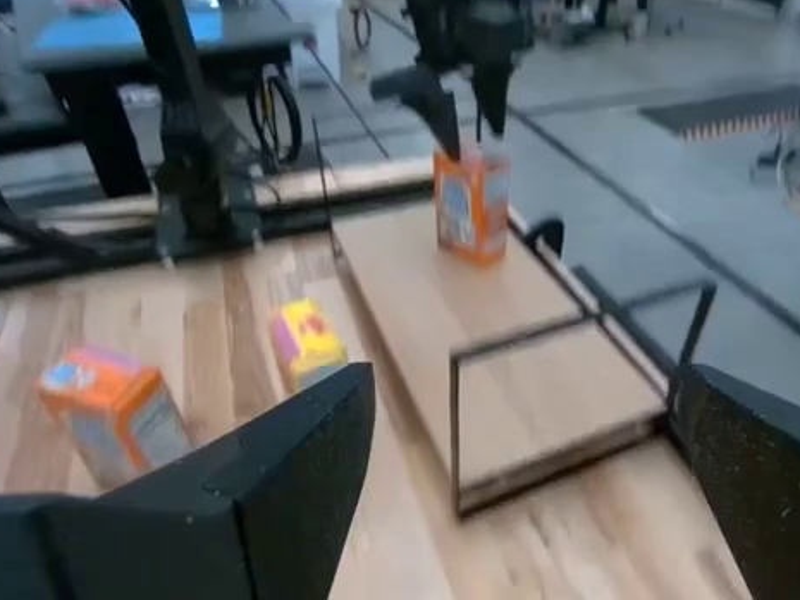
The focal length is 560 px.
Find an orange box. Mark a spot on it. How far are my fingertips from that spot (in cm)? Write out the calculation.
Where the fingertips would meet: pixel (532, 392), depth ≈ 10.9 cm
Orange box: pixel (105, 394), depth ≈ 36.9 cm
Ahead = object depth - fingertip depth = 36.9 - 10.9 = 26.0 cm
Right of the fingertips ≈ -25.9 cm
Down from the fingertips ≈ 4.7 cm
Total distance = sqrt(ahead^2 + right^2 + down^2) = sqrt(26.0^2 + (-25.9)^2 + 4.7^2) = 37.0 cm
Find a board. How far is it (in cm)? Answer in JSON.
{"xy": [558, 392], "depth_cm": 48.3}
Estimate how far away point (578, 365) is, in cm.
50.9
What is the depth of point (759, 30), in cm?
503.4
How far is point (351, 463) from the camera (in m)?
0.092
